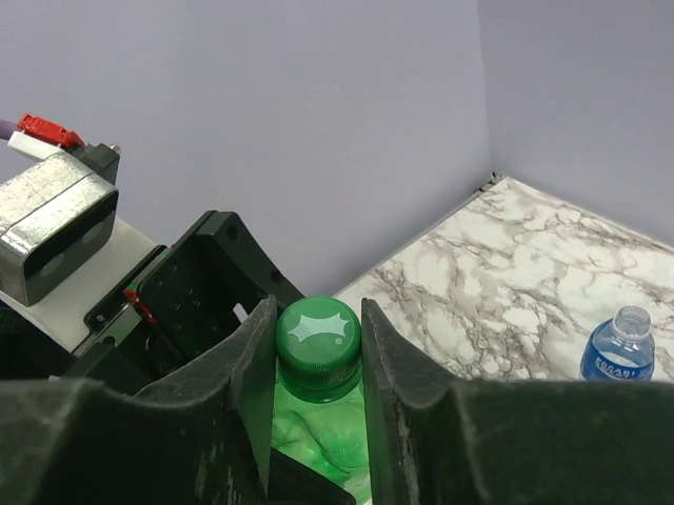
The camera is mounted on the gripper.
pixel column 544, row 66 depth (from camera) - 26.1 in.
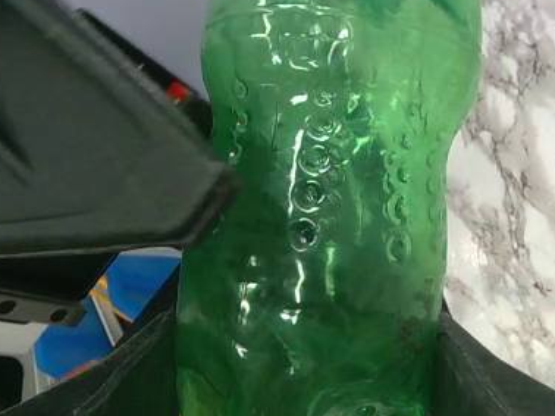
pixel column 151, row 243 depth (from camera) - 3.3 in.
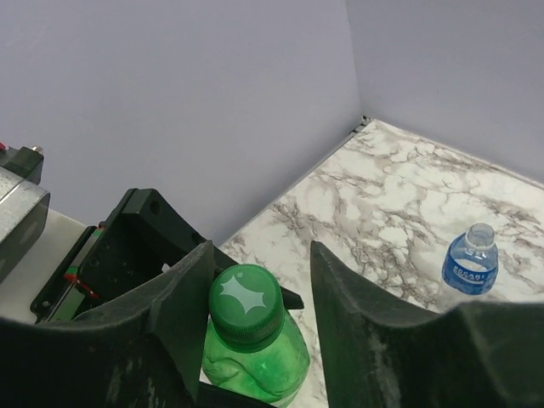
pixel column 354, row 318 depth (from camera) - 2.6 in.
